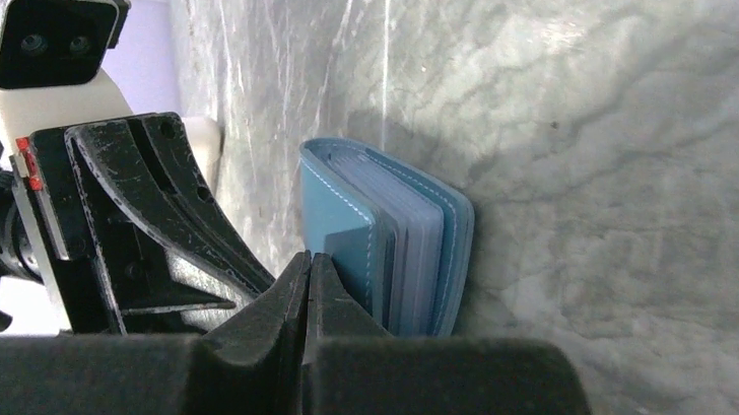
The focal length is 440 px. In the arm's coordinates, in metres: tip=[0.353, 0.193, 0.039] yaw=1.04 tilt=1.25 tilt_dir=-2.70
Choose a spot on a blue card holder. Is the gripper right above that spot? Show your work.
Blue card holder: at (347, 223)
Going straight down, the gripper lands at: (386, 249)
Offset right in the picture ≈ 0.020 m, after correcting for the viewing angle (in raw pixels, the point is left of the landing spot)
Offset up in the picture ≈ 0.020 m
Picture right, in the arm's axes = (cos(yaw), sin(yaw)) = (cos(1.04), sin(1.04)) = (0.506, 0.862)
Picture up, in the arm's axes = (-sin(yaw), cos(yaw)) = (-0.862, 0.506)
Move = offset right × picture right + offset up × picture up = 0.020 × (0.506, 0.862) + 0.020 × (-0.862, 0.506) = (-0.007, 0.027) m
Target = tip + move = (0.353, 0.193) + (-0.007, 0.027) = (0.346, 0.220) m
Length of the move = √((-0.007)² + 0.027²) = 0.028 m
Lined up (within 0.02 m)? 0.028 ≥ 0.02, so no
